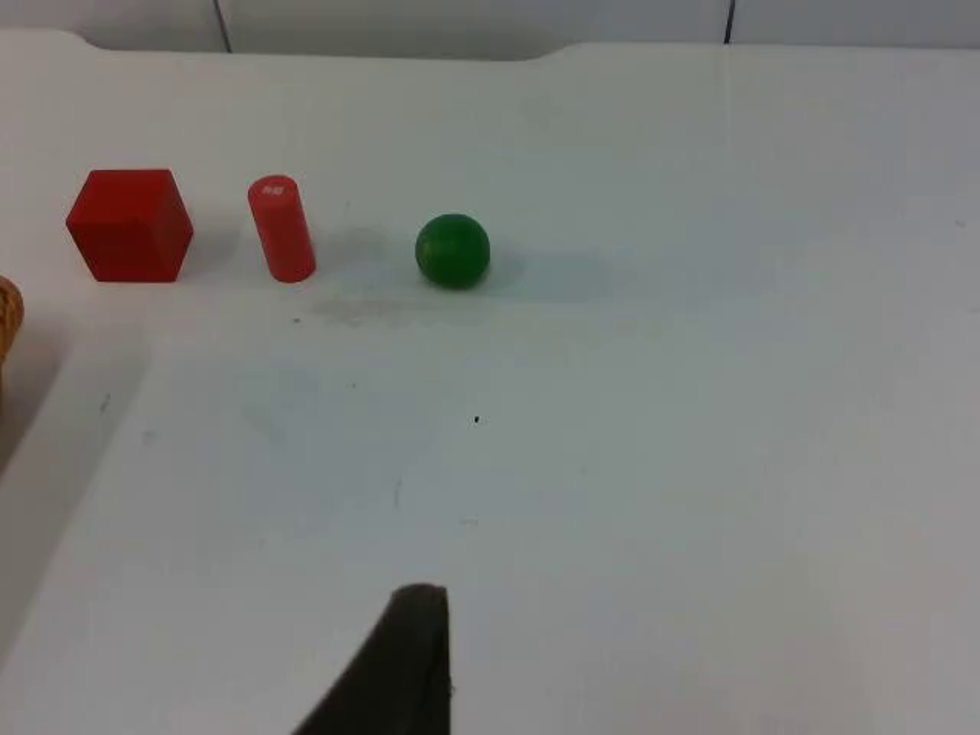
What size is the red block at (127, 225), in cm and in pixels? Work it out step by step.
Real size ~ 7.2 cm
Edges: (68, 225), (190, 225)
Size in the image = 190 - 68 = 122 px
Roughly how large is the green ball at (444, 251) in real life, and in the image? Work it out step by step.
Real size ~ 4.3 cm
Edges: (415, 251), (489, 251)
Size in the image = 489 - 415 = 74 px
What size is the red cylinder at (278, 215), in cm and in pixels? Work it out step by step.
Real size ~ 6.5 cm
Edges: (269, 177), (295, 281)
Size in the image = sqrt((295 - 269)**2 + (281 - 177)**2) = 107 px
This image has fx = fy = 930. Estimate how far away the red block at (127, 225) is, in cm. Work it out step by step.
Distance = focal length * real size / size in the image = 930 * 7.2 / 122 = 54.9 cm
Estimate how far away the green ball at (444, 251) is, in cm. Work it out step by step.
Distance = focal length * real size / size in the image = 930 * 4.3 / 74 = 54.0 cm
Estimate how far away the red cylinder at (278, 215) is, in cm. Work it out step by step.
Distance = focal length * real size / size in the image = 930 * 6.5 / 107 = 56.5 cm
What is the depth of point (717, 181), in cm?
62.0
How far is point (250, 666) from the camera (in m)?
0.41
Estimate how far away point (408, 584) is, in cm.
43.6
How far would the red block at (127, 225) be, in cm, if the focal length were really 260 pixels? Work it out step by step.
Distance = focal length * real size / size in the image = 260 * 7.2 / 122 = 15.3 cm
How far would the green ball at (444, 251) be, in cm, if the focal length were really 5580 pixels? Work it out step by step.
Distance = focal length * real size / size in the image = 5580 * 4.3 / 74 = 324.2 cm
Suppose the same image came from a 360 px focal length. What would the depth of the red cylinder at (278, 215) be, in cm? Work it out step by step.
Distance = focal length * real size / size in the image = 360 * 6.5 / 107 = 21.9 cm
